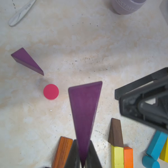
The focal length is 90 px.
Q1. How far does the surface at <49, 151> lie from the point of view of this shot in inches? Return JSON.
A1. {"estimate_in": 7.4}

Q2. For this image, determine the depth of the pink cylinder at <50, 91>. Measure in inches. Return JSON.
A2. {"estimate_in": 7.2}

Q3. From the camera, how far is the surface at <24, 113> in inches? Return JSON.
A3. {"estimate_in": 7.3}

